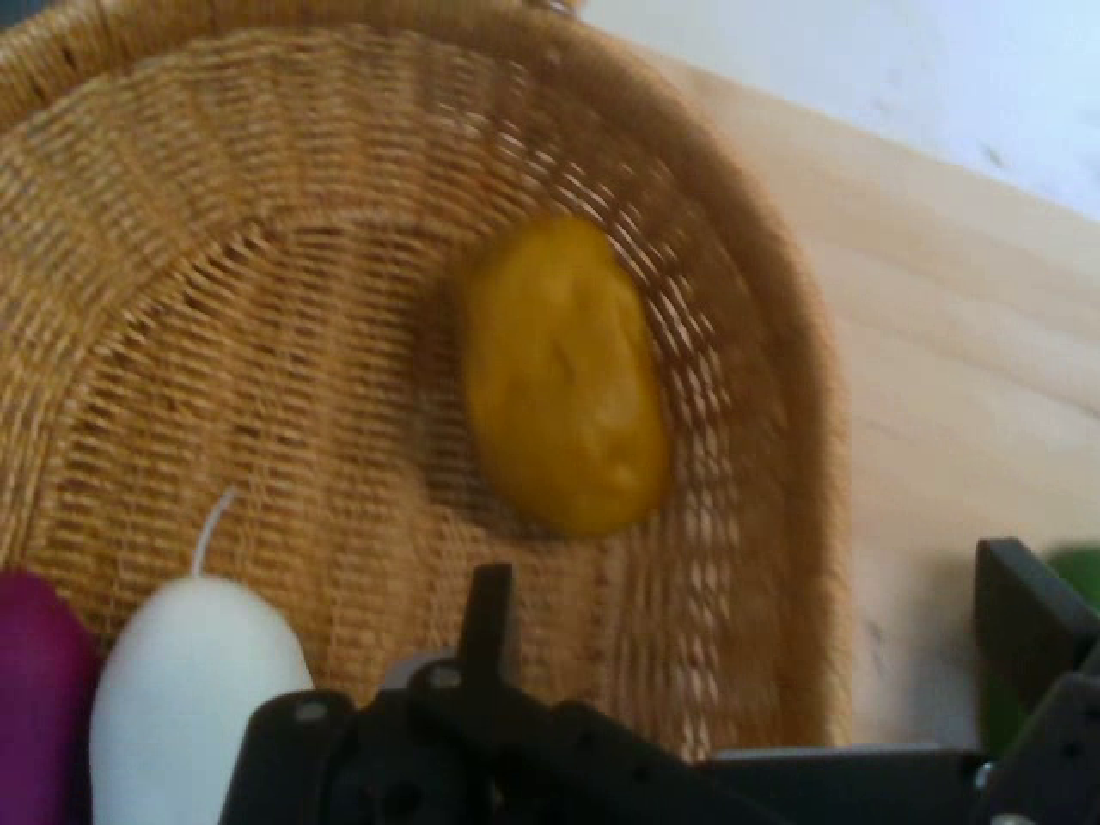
Estimate the potato seen at [566, 368]'s real width, not how big it looks in the image. -> Around 2.1 inches
From the image, estimate how long the potato seen at [566, 368] really is. -> Around 3.5 inches
Find the depth of the magenta vegetable seen at [35, 690]. -> Around 9.8 inches
